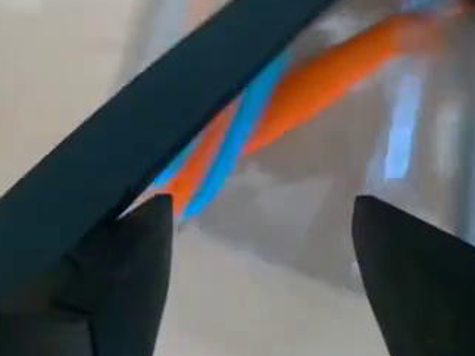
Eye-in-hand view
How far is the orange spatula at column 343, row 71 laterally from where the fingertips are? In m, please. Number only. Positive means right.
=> 0.029
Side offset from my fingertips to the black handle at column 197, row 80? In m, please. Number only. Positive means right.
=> -0.015
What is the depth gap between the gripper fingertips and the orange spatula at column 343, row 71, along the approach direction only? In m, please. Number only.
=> 0.061
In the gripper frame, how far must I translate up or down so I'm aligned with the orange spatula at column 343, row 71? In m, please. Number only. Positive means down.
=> -0.019
